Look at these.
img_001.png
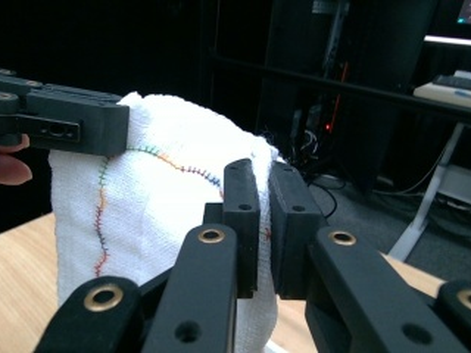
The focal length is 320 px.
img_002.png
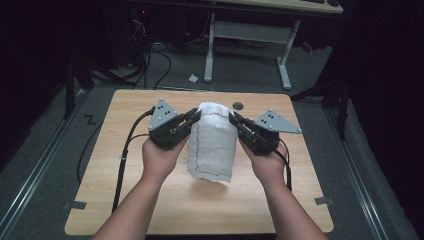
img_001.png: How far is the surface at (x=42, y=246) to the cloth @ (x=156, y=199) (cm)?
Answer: ~43.8 cm
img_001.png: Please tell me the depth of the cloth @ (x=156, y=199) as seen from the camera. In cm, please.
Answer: 13.3 cm or so.
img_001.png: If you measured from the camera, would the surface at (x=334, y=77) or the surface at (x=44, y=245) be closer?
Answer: It looks like the surface at (x=44, y=245) is nearer.
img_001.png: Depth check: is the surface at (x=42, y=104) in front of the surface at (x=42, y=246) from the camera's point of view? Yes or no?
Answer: Yes
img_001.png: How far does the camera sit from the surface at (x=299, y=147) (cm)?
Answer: That's 191.5 cm.
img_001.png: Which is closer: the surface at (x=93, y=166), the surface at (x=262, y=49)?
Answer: I'd say the surface at (x=93, y=166).
